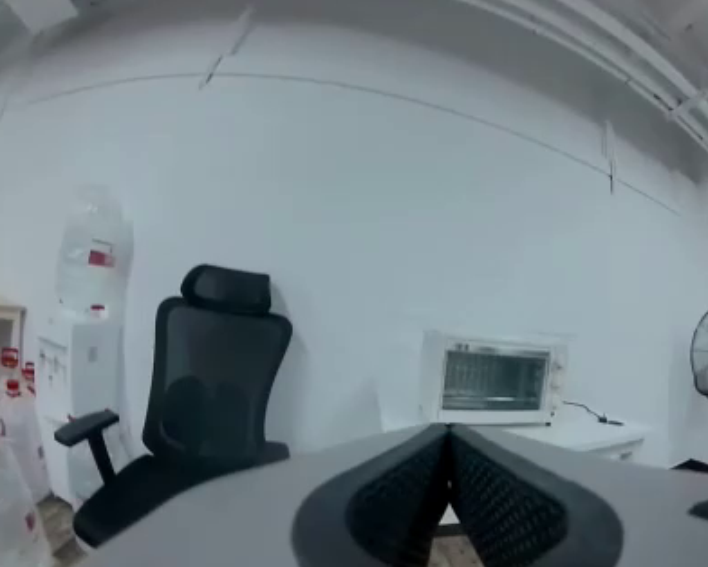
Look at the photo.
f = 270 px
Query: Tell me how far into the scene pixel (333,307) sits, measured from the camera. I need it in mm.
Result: 1108 millimetres
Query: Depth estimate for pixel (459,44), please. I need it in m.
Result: 1.256 metres
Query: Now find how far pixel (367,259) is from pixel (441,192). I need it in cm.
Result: 45.1 centimetres
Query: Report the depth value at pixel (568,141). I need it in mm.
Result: 1154 millimetres
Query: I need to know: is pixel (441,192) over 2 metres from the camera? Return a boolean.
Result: False
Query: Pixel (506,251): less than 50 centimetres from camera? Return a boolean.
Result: False
